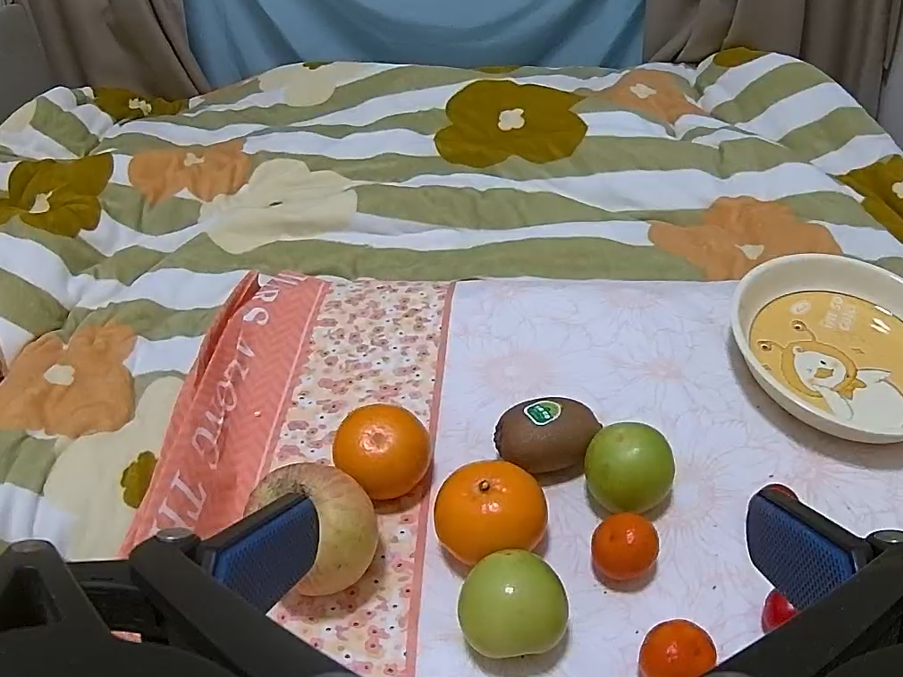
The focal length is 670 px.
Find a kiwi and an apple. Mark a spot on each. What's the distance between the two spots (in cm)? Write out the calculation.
Kiwi: at (545, 434), depth ~ 39.0 cm
Apple: at (510, 595), depth ~ 30.0 cm
Difference in the image plane ~ 6.8 cm
Depth difference = 39.0 - 30.0 = 9.0 cm
Straight-line distance = sqrt(difference in the image plane**2 + depth difference**2) = sqrt(6.8**2 + 9.0**2) = 11.3 cm
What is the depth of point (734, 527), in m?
0.38
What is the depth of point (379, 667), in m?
0.31
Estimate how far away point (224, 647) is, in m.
0.07
